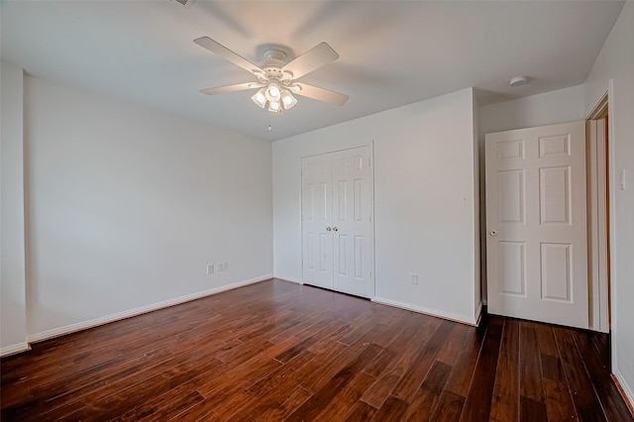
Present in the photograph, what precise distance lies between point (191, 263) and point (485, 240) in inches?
145

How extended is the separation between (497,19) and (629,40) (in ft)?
2.40

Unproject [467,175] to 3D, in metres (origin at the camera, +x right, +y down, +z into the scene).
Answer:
(1.55, -0.36, 2.69)

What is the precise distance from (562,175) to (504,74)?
115cm

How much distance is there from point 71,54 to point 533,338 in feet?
14.9

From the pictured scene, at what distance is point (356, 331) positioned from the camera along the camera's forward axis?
2557 millimetres

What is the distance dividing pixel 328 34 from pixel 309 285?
3343 mm

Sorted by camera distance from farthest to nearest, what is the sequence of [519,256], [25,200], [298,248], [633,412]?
[298,248], [519,256], [25,200], [633,412]

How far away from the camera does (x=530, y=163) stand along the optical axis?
2.68 meters

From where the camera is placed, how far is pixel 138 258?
9.93ft

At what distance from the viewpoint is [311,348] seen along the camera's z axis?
7.37 ft

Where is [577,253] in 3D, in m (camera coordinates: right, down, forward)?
(2.51, 0.41, 2.52)

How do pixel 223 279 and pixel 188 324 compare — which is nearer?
pixel 188 324

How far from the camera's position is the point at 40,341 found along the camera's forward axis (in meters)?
2.37

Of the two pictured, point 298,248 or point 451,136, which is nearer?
point 451,136

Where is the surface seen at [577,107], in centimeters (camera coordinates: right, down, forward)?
(262, -104, 262)

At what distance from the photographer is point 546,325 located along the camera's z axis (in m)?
2.60

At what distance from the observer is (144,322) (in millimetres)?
2803

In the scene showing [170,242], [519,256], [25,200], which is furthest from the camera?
[170,242]

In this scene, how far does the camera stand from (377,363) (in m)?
2.02

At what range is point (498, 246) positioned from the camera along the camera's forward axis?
9.36 feet

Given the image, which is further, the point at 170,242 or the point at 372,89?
the point at 170,242

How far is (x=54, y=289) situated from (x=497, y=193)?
4.57 m
